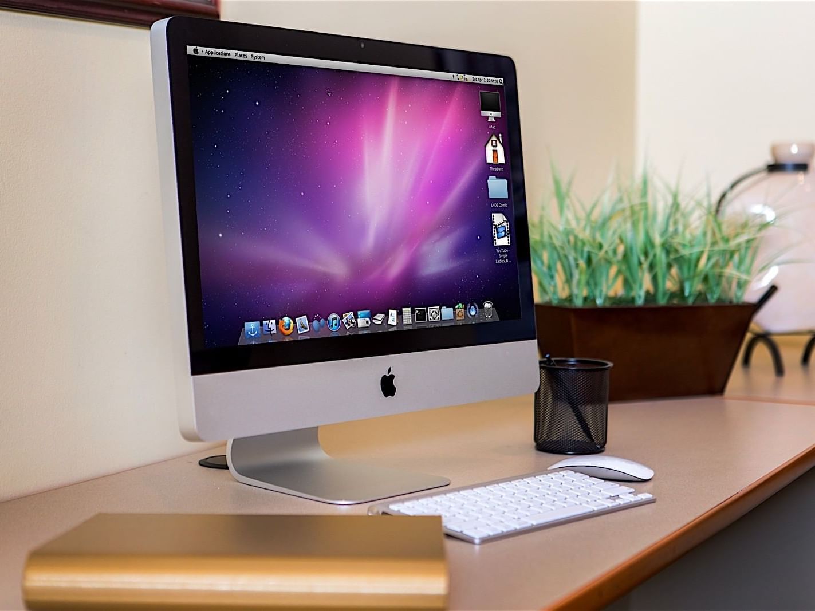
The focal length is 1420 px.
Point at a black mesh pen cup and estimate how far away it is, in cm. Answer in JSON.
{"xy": [572, 406], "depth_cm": 147.4}
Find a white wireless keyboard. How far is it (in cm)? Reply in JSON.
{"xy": [518, 504], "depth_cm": 123.1}
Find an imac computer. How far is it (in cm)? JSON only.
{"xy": [337, 242], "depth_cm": 132.3}
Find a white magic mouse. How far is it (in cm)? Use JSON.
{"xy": [606, 468], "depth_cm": 133.8}
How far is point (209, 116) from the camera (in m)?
1.248
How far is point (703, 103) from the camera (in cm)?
234.2
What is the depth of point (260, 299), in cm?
126.9
